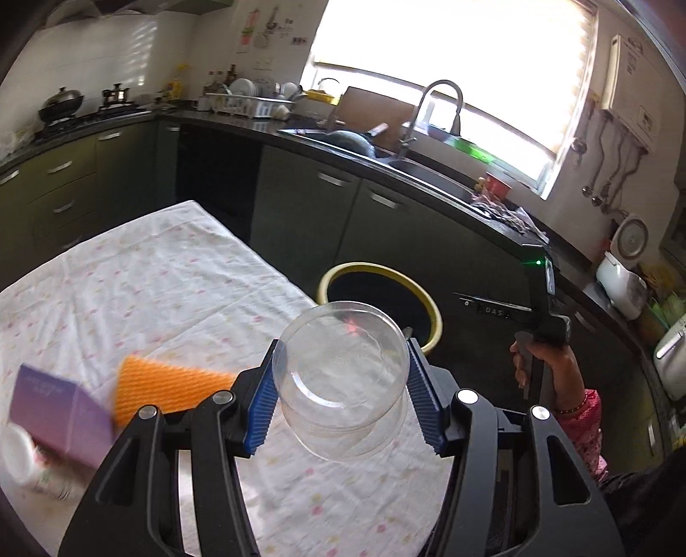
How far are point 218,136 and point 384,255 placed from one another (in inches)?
33.61

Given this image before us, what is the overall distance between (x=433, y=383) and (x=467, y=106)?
1388mm

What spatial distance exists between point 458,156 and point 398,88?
1.546 ft

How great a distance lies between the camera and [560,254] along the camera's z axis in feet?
2.937

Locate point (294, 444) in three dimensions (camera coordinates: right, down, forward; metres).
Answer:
(-0.042, 0.146, 0.203)

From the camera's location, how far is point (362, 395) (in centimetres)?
9.4

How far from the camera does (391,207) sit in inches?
29.52

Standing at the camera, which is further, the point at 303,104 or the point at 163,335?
the point at 303,104

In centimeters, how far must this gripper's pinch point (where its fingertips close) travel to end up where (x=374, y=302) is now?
45.9

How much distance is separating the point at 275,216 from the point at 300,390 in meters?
0.963

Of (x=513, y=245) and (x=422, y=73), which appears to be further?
(x=422, y=73)

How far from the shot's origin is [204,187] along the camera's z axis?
1084 millimetres

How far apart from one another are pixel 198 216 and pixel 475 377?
1065mm

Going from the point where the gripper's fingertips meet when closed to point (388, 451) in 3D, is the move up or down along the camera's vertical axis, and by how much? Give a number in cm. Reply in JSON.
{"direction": "down", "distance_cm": 13.2}

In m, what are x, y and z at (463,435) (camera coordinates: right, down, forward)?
(0.035, 0.044, 0.061)

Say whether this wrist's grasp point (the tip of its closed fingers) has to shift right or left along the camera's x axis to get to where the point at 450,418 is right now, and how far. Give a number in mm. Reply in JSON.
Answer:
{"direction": "right", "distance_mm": 34}

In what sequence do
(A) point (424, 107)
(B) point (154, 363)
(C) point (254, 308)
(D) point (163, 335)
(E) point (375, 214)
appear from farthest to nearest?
(A) point (424, 107)
(E) point (375, 214)
(C) point (254, 308)
(D) point (163, 335)
(B) point (154, 363)

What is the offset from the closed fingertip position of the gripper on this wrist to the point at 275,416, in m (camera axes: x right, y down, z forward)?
(-0.061, 0.091, 0.089)

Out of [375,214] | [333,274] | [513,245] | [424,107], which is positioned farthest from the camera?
[424,107]

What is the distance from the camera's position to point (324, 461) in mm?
198

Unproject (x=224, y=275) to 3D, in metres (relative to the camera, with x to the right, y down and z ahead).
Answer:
(-0.161, -0.009, 0.339)

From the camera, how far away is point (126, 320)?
233 millimetres

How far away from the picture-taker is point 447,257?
29.89 inches

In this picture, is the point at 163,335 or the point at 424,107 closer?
the point at 163,335

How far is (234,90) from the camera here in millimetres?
1139

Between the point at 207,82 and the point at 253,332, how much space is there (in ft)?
6.012

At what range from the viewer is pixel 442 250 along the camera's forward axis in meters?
0.757
